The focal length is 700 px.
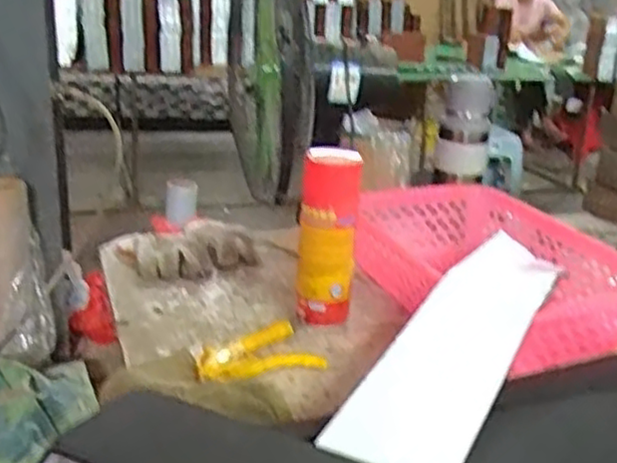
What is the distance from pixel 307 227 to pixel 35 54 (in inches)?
33.90

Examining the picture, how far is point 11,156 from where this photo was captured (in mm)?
1435

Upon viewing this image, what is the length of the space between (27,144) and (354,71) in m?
0.731

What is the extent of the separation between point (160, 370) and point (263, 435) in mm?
216

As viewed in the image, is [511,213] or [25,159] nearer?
[511,213]

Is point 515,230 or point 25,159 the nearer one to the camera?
point 515,230

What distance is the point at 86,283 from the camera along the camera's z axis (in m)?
1.661

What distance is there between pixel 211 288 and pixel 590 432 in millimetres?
484

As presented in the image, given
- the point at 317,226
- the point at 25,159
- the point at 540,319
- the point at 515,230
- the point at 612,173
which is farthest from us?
the point at 25,159

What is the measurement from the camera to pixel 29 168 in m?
1.451

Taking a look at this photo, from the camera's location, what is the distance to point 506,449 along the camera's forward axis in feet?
1.625

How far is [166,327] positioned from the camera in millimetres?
769

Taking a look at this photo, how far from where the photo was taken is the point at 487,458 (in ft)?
1.591

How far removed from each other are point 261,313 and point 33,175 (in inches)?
33.24

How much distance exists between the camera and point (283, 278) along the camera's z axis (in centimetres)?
92.8

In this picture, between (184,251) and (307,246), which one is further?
(184,251)

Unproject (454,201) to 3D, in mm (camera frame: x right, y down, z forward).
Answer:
(212, -44, 1013)

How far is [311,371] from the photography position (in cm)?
70.6

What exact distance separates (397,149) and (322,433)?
2438 mm

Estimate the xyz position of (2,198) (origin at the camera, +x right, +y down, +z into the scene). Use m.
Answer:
(-0.631, -0.069, 1.466)

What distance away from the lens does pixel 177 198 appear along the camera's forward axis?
6.673ft

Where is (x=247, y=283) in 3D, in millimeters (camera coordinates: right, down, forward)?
(-76, 65, 878)

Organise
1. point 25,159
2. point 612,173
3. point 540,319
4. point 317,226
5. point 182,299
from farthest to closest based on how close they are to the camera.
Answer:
point 25,159 → point 612,173 → point 182,299 → point 317,226 → point 540,319
